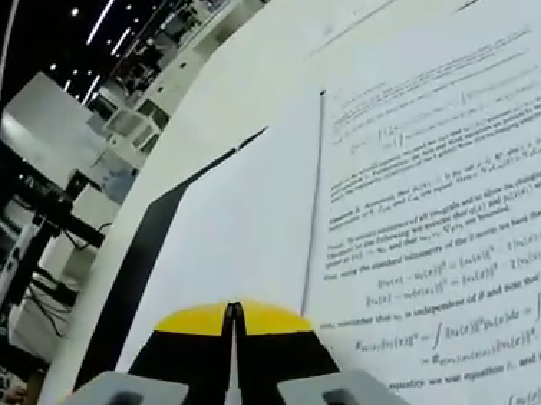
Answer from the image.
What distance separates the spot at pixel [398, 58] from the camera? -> The distance from the camera to the spot at pixel [398, 58] is 6.4 inches.
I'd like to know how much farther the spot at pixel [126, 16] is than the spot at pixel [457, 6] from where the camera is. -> The front-to-back separation from the spot at pixel [457, 6] back to the spot at pixel [126, 16] is 165.3 inches.
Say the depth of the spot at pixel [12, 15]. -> The spot at pixel [12, 15] appears at a camera distance of 73.3 inches.
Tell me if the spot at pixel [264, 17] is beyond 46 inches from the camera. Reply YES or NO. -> NO
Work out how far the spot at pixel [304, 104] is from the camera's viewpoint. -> Looking through the camera, the spot at pixel [304, 104] is about 8.7 inches away.
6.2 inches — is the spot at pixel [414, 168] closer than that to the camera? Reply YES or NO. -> YES
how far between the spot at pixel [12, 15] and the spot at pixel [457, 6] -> In the real scene, the spot at pixel [12, 15] and the spot at pixel [457, 6] are separated by 149.2 inches, point to point.
